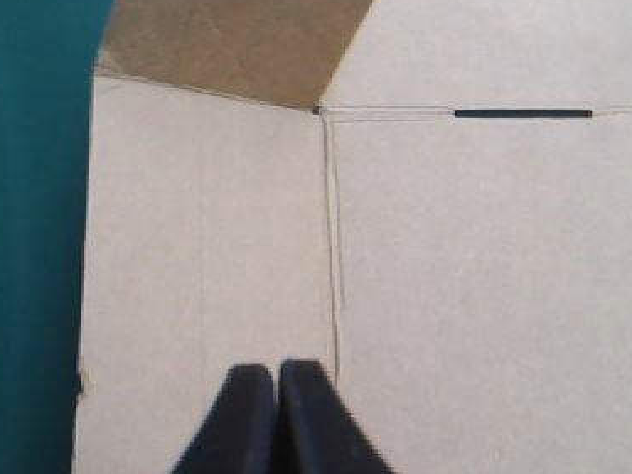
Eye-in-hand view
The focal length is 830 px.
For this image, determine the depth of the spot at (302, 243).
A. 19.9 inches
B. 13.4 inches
B. 13.4 inches
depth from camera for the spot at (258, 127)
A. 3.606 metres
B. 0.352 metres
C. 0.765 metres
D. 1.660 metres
B. 0.352 metres
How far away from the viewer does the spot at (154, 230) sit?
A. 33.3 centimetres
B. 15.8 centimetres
A. 33.3 centimetres
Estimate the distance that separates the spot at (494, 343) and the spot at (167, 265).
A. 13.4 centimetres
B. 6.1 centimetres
A. 13.4 centimetres
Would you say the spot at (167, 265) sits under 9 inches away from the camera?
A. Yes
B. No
B. No
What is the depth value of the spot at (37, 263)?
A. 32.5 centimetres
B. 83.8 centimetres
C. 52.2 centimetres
A. 32.5 centimetres
